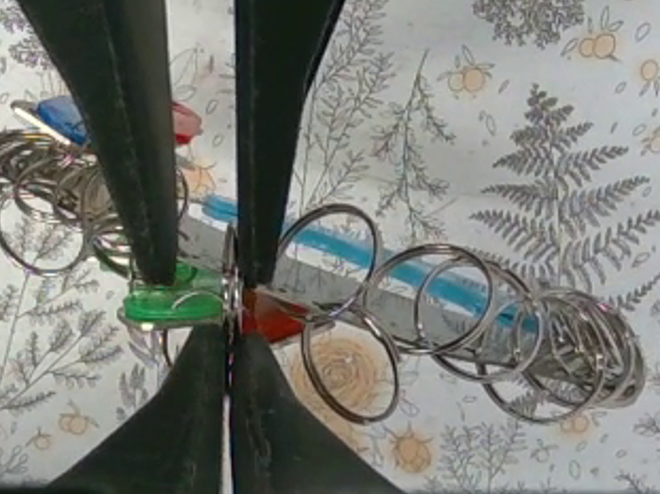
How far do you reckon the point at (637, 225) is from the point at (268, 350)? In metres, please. 0.317 m
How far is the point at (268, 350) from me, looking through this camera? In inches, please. 5.1 in
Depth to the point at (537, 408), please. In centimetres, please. 42.2 cm
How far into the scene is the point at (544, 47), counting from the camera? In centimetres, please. 38.4 cm
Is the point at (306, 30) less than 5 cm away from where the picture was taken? No
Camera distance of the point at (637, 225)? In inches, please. 16.0 in
